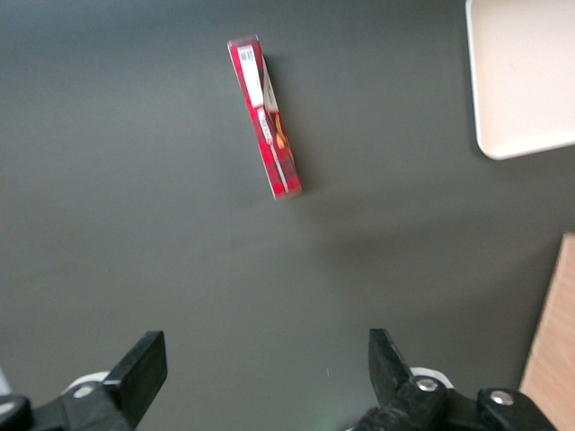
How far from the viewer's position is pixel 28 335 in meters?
0.646

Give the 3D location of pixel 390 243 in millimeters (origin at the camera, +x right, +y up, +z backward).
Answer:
(175, -41, -606)

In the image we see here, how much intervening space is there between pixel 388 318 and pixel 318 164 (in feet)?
1.016

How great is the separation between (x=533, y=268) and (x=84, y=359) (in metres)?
0.846

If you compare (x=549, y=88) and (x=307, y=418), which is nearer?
(x=549, y=88)

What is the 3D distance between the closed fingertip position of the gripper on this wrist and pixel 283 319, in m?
0.492

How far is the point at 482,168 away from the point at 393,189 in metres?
0.152

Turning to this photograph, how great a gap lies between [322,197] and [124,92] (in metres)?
0.361

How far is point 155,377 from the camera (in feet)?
0.455

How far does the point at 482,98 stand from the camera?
552mm

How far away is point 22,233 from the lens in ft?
1.972

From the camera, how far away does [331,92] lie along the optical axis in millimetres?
553

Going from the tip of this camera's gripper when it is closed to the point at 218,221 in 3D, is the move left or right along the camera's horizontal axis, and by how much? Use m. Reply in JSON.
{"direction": "left", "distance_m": 0.110}

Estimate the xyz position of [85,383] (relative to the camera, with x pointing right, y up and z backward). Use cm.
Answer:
(-6.2, -5.0, -10.5)

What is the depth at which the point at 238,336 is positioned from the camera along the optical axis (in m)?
0.647

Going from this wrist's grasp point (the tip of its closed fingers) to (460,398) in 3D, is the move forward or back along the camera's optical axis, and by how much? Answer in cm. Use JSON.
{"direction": "back", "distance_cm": 5.9}

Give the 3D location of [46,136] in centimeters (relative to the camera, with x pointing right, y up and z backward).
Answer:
(-39.8, 13.6, -56.5)

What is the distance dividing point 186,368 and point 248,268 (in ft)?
0.787

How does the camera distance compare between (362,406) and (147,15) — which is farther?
(362,406)

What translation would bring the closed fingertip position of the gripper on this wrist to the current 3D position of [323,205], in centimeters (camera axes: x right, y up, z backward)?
(6.9, 7.8, -42.7)

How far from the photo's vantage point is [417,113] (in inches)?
22.00

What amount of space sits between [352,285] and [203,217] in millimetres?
288

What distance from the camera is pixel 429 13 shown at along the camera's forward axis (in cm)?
52.6

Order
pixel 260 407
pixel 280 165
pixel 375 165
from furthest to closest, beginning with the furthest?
pixel 260 407, pixel 375 165, pixel 280 165

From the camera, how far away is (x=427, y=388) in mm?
100

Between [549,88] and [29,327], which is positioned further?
[29,327]

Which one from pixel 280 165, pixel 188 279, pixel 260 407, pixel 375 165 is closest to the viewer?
pixel 280 165
